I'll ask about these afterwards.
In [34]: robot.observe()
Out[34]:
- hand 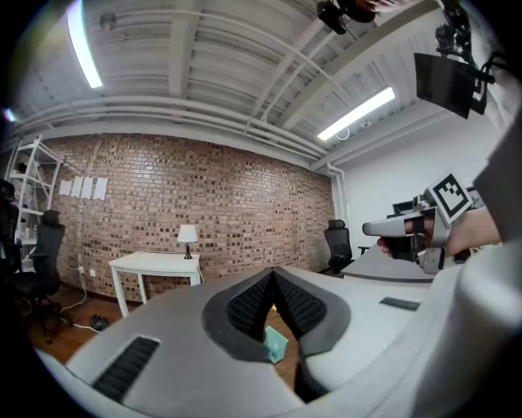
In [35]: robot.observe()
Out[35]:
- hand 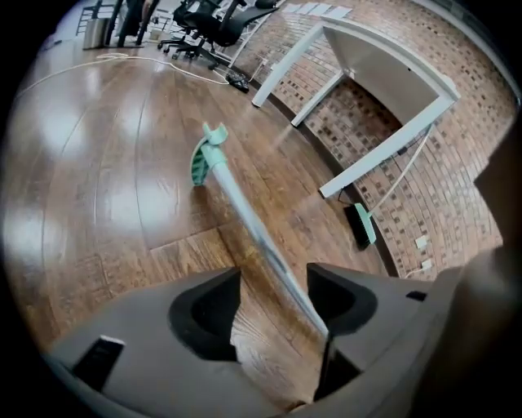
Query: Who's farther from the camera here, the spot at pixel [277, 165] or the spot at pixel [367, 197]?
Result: spot at pixel [367, 197]
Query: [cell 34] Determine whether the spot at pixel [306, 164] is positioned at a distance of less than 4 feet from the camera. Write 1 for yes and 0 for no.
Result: 0
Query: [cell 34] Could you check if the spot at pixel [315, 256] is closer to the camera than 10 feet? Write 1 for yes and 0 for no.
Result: 1
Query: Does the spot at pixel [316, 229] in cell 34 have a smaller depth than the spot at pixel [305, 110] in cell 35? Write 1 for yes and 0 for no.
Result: 0
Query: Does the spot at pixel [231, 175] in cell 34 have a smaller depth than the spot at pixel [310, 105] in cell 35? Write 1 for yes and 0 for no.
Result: 0
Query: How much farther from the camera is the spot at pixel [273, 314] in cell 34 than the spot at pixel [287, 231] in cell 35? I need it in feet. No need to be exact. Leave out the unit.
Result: 3
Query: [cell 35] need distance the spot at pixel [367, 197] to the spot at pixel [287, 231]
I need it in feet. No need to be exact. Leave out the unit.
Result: 3
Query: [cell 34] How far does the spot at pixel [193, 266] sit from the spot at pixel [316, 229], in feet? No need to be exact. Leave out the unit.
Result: 7
